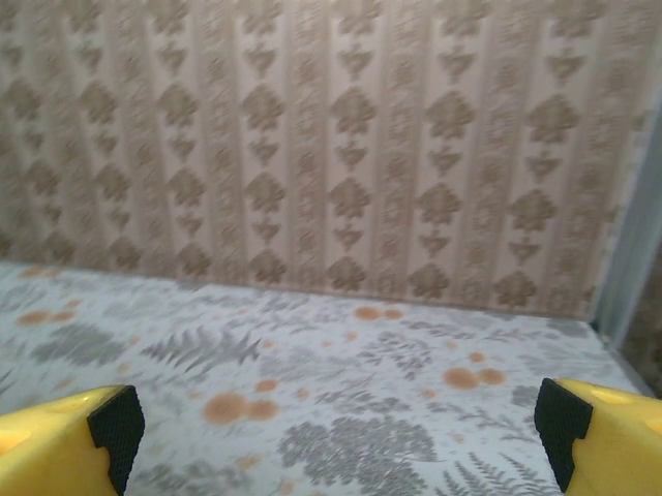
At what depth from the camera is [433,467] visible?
0.382m

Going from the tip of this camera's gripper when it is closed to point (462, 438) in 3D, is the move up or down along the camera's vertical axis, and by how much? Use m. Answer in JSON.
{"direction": "down", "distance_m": 0.162}

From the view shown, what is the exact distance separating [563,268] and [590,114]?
237 mm

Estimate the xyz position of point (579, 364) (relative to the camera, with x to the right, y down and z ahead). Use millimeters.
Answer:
(326, 155, 530)

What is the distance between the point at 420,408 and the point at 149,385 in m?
0.315

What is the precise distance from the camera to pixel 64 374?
48.5 centimetres

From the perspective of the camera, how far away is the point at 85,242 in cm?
77.1

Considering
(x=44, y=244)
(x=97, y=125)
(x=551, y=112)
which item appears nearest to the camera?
(x=551, y=112)

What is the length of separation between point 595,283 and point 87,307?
811 mm

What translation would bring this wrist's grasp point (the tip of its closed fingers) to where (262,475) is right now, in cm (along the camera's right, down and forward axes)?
(-6.7, 17.5, 27.6)

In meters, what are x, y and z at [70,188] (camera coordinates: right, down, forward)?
(-0.482, -0.108, 0.732)

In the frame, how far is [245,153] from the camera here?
25.82 inches

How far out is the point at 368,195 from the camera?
0.651 m

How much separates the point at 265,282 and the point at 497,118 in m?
0.467

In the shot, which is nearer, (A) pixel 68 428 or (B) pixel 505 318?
(A) pixel 68 428

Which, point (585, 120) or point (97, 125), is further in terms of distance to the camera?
point (97, 125)

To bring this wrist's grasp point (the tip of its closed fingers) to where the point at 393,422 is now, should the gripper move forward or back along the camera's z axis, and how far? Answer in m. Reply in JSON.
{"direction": "forward", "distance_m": 0.339}

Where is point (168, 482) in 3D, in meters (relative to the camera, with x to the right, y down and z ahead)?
(-0.150, 0.211, 0.360)

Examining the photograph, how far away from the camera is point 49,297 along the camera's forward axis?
0.652 meters

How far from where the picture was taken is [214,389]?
1.545 ft

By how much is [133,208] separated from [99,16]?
0.306m

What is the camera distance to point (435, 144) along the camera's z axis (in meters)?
0.605

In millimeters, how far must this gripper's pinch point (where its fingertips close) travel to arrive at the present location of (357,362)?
447

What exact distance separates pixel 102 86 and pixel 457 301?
2.266 ft

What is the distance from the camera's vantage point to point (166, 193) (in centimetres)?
70.6

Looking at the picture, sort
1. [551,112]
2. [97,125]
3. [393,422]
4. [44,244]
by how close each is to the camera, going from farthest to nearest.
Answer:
[44,244]
[97,125]
[551,112]
[393,422]

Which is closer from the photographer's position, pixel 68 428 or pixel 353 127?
pixel 68 428
